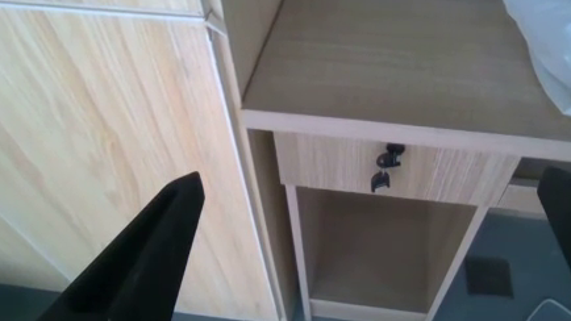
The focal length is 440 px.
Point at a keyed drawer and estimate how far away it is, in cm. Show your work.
Position in the image: (450, 175)
Edges: (278, 157), (508, 181)
Size in pixels = √((508 - 278)² + (181 - 157)²) = 231 px
Physical size ≈ 27.4 cm
Distance from the camera = focal length · physical size / size in pixels = 440 · 27.4 / 231 = 52.2 cm
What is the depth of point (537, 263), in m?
1.103
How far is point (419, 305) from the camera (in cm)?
90.2
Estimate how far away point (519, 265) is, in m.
1.100
